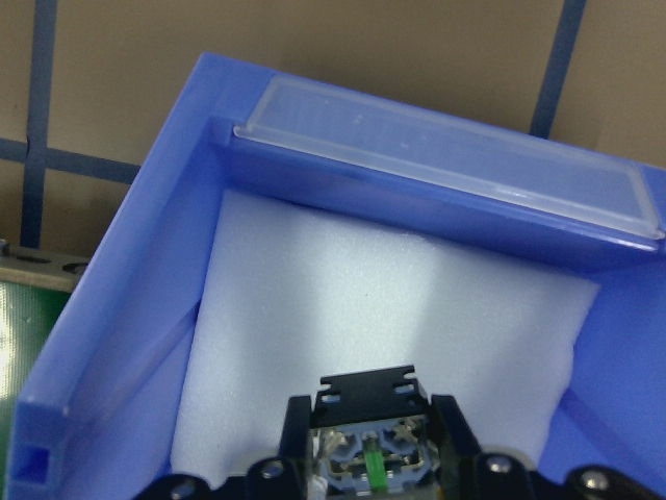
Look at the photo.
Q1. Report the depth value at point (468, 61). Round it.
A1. Point (468, 61) is at a depth of 23 centimeters.

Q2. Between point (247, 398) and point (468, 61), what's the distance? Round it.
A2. The distance of point (247, 398) from point (468, 61) is about 19 centimeters.

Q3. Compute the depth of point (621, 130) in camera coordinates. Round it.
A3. From the viewpoint of this photo, point (621, 130) is 23 centimeters away.

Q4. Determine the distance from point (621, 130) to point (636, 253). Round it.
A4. The segment joining point (621, 130) and point (636, 253) has a length of 8 centimeters.

